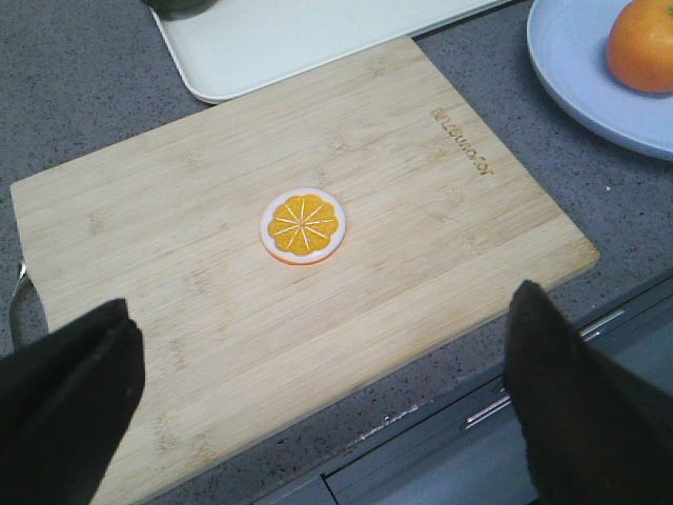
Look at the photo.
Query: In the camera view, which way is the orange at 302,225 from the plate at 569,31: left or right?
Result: left
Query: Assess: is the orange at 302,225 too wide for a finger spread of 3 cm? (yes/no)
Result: yes
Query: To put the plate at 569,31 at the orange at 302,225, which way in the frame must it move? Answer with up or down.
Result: down
